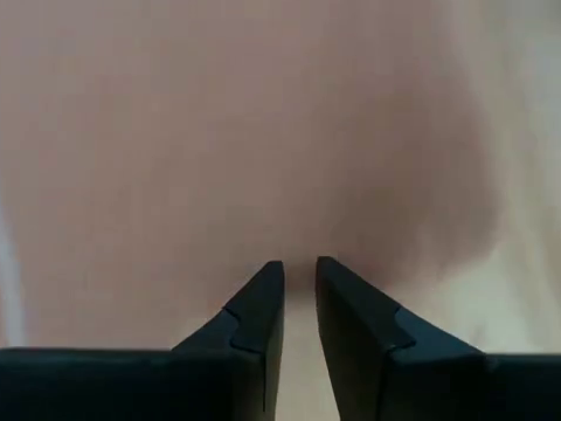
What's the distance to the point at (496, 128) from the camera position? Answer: Approx. 12.7 centimetres.
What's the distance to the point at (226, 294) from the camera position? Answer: Approx. 12.3 centimetres.
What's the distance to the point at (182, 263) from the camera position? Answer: Approx. 12.1 centimetres.
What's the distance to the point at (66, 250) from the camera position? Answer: Approx. 11.7 centimetres.
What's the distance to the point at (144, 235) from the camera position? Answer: Approx. 11.9 centimetres.
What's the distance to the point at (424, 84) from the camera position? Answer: Approx. 12.4 centimetres.
